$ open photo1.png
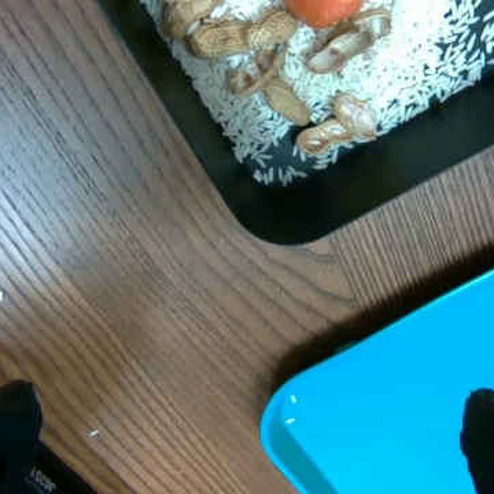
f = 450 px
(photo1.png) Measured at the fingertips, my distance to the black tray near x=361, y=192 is 10.9 centimeters.
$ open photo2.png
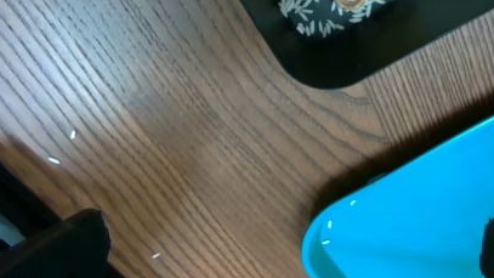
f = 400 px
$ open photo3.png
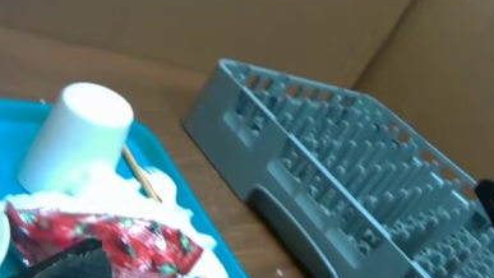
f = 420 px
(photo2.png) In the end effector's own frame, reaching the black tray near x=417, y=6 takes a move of 5.7 centimeters right, 2.7 centimeters up and 11.3 centimeters forward.
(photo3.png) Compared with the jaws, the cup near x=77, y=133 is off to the left.
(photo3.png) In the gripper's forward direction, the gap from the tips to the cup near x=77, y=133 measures 20.7 centimeters.
